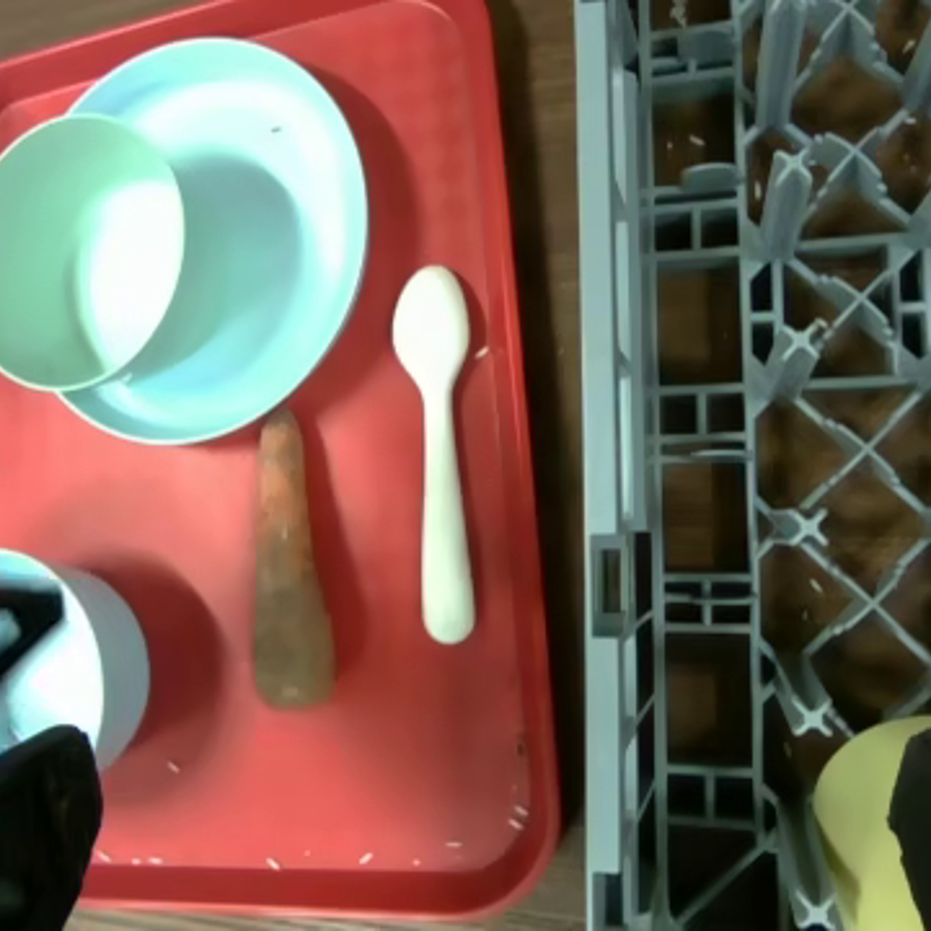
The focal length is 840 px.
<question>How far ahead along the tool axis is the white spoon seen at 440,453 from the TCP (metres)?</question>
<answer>0.25 metres</answer>
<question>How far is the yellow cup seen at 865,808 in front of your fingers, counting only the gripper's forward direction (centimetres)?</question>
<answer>12 centimetres</answer>
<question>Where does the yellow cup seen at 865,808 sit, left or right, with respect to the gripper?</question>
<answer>Right</answer>
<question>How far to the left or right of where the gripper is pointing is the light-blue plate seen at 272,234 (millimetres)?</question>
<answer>104 millimetres to the left</answer>
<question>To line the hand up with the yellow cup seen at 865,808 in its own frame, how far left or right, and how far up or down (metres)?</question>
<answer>0.11 metres to the right; 0.13 metres down</answer>
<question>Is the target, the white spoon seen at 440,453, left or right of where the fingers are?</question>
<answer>Left</answer>
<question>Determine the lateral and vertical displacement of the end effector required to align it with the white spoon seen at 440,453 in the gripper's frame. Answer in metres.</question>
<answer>0.02 metres to the left; 0.07 metres down</answer>
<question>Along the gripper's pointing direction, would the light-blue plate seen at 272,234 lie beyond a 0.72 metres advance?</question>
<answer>No</answer>
